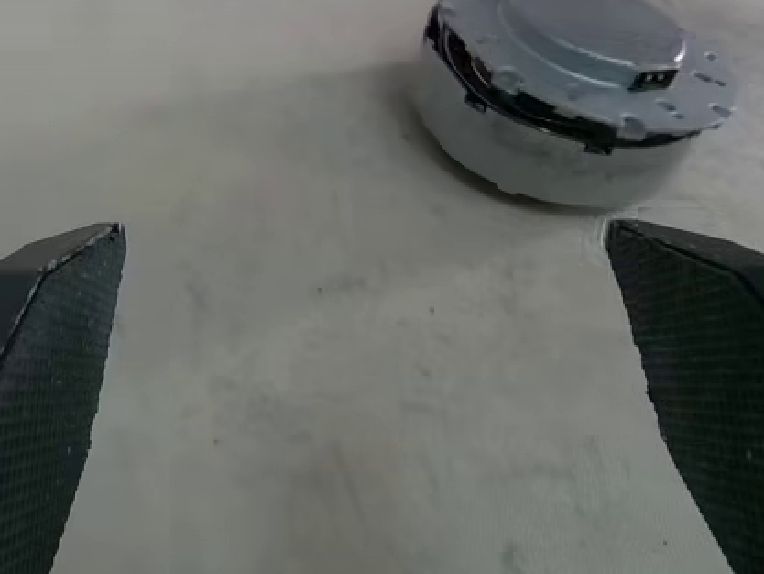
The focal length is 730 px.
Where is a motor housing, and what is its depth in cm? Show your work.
Position in the image: (506, 145)
Endpoints: (421, 40), (695, 138)
Apparent size = √((695 − 421)² + (138 − 40)²) = 291 px
Physical size ≈ 8.6 cm
Depth = focal length × physical size / apparent size = 730 × 8.6 / 291 = 21.6 cm
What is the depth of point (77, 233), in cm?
9.7
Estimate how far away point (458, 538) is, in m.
0.152
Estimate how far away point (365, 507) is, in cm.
15.6
